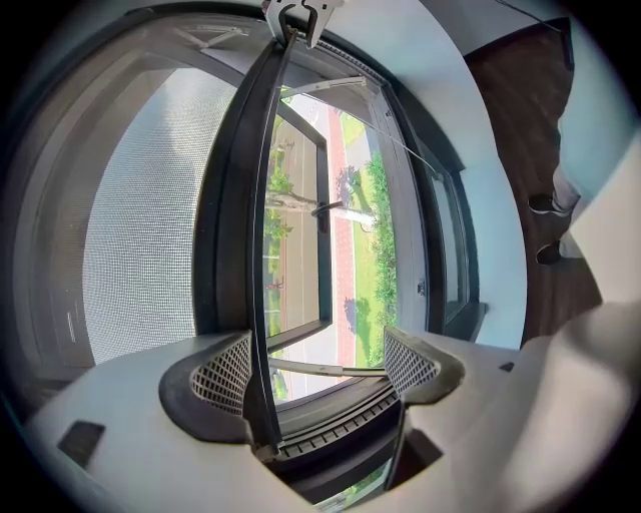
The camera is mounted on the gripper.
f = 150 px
Estimate depth: the bar at x=241, y=201. Round it. Reply in plain English. 0.10 meters from the camera.
Given the surface at x=432, y=132 and the surface at x=463, y=260, return the one farther from the camera. Reply in plain English. It's the surface at x=463, y=260.
The bar at x=241, y=201 to the surface at x=463, y=260, how far? Round it. Reply in plain English. It's about 1.15 meters.
Estimate depth: the surface at x=422, y=217. Round it. Reply in plain English. Estimated at 0.28 meters.
Checking: how far is the surface at x=326, y=272 from my camera right now? Round it. Reply in plain English. The surface at x=326, y=272 sits about 0.55 meters away.
Looking at this photo, what's the depth of the surface at x=412, y=251? Round it. Reply in plain English. Around 0.30 meters.
Taking depth into account, what's the distance between the surface at x=431, y=157 and the surface at x=422, y=217? Round it. Reply in plain English. approx 0.76 meters
quick q: the surface at x=431, y=157 farther from cam than the surface at x=216, y=276? yes
